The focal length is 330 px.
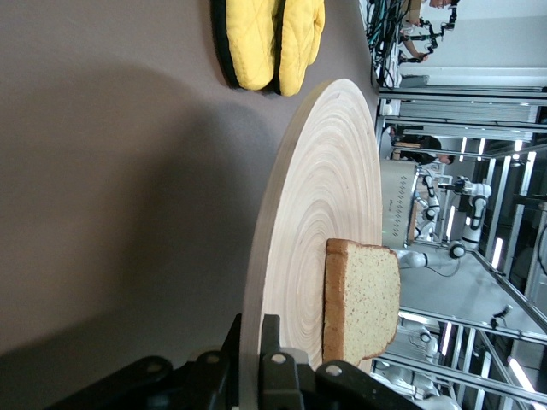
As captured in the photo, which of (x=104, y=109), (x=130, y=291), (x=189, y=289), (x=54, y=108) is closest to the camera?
(x=54, y=108)

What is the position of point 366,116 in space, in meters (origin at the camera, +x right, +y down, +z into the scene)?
(0.075, -0.077, 0.275)

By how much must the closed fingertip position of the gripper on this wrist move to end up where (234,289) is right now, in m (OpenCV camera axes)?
(-0.028, 0.013, 0.142)

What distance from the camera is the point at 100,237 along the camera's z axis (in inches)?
6.15

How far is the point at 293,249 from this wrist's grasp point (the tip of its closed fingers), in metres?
0.066

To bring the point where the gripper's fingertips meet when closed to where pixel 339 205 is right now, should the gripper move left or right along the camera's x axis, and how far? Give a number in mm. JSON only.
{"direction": "right", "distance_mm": 65}

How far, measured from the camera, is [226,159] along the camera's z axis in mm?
258

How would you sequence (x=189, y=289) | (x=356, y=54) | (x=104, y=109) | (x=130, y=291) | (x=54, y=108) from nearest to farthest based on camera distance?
(x=54, y=108)
(x=104, y=109)
(x=130, y=291)
(x=189, y=289)
(x=356, y=54)

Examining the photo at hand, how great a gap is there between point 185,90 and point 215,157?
0.182 ft

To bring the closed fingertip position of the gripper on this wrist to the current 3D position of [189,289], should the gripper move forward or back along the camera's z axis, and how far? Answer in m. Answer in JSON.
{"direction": "forward", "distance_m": 0.068}

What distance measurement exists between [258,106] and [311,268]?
0.152 metres

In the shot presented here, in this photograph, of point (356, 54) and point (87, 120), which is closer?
point (87, 120)

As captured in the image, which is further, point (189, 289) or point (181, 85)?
point (189, 289)

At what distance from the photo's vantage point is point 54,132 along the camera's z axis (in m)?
0.128

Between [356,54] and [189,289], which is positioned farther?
[356,54]

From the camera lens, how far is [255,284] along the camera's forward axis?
0.129 meters

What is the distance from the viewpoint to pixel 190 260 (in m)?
0.228

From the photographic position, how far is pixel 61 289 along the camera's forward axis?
0.140 metres

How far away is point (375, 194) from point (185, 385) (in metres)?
0.290

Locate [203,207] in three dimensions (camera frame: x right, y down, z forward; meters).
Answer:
(-0.051, -0.001, 0.236)

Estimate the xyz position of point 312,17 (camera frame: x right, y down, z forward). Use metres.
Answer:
(0.032, -0.170, 0.292)

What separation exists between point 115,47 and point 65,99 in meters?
0.037

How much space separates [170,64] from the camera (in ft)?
0.604

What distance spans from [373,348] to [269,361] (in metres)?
0.221

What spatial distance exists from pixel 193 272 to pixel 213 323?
64mm

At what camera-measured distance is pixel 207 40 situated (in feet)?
0.700

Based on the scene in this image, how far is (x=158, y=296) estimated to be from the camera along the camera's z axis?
0.202 meters
